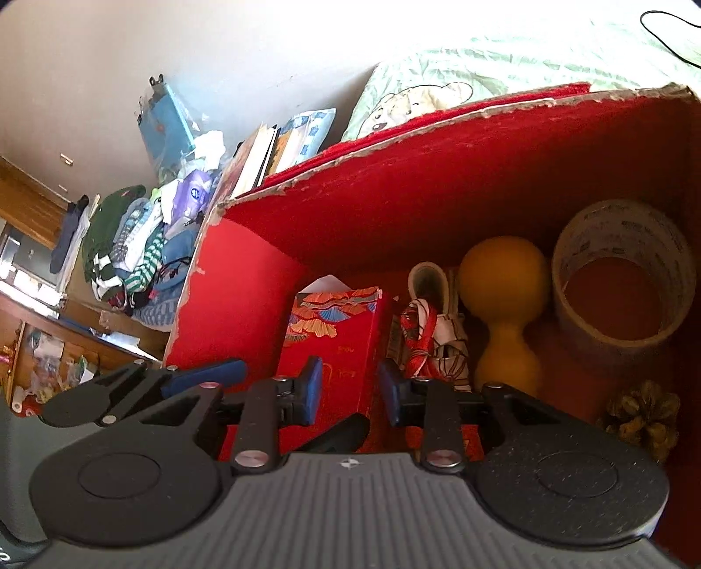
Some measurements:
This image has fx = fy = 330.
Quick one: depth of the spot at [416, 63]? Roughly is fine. 39 centimeters
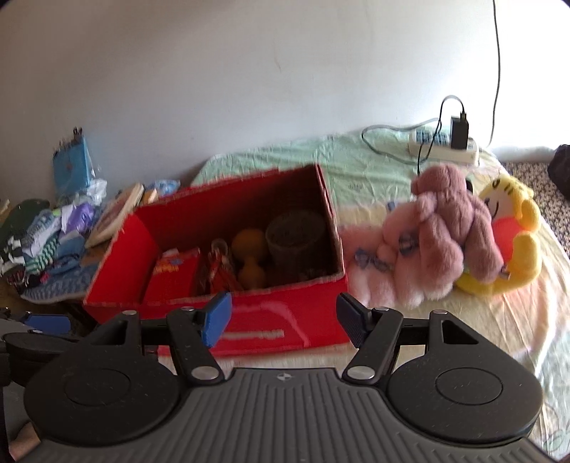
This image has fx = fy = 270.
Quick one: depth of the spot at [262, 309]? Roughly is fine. 21 centimeters
